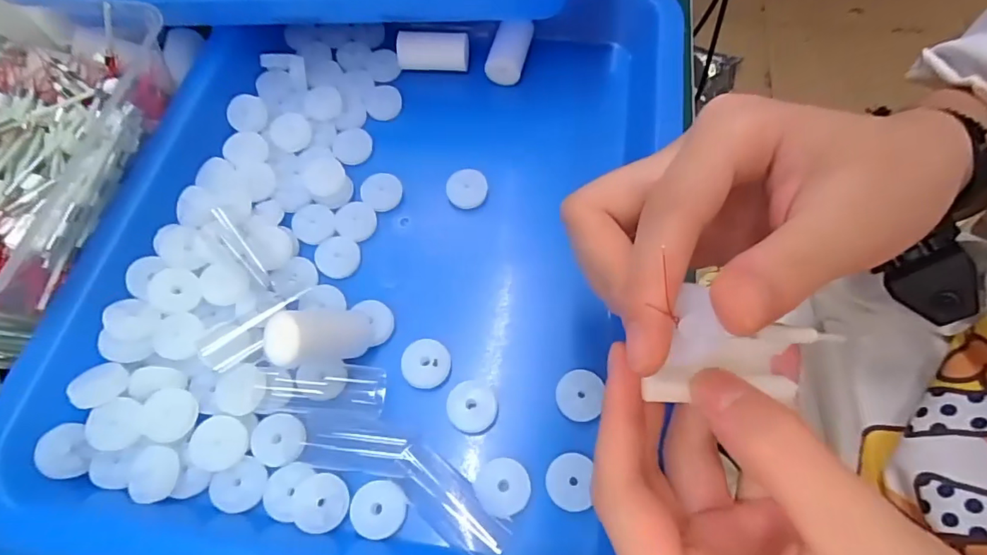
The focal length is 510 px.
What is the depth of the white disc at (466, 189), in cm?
26.6
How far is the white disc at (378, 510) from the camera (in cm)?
19.8
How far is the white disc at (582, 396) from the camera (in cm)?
21.5
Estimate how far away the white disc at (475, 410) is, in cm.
21.2
